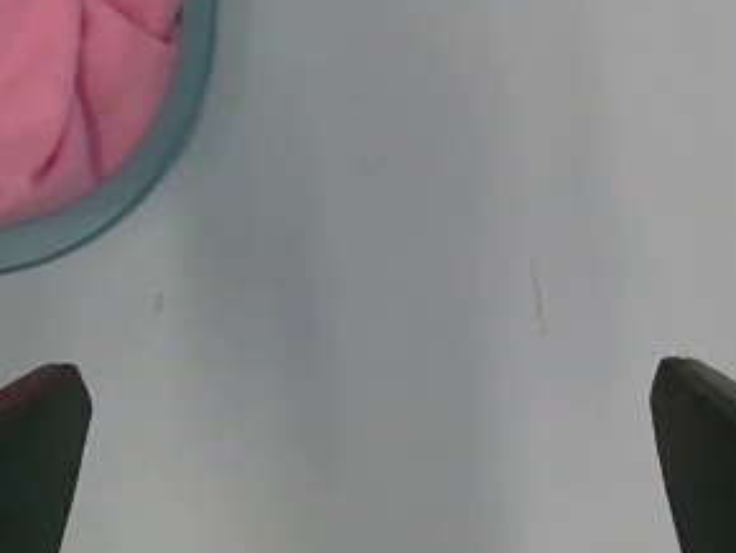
The surface at (704,355) sits 33.4 cm from the camera.
The range from the camera to the surface at (29,205) is 31.4 cm.
The distance from the camera to the surface at (273,324) comes out to 36.1 cm.
Measured from the camera, the surface at (553,332) is 34.3 cm away.
The estimated depth of the surface at (597,301) from the camera is 34.1 cm.
The distance between the lens and the surface at (480,230) is 34.9 cm.
The surface at (245,179) appears at a camera distance of 36.6 cm.
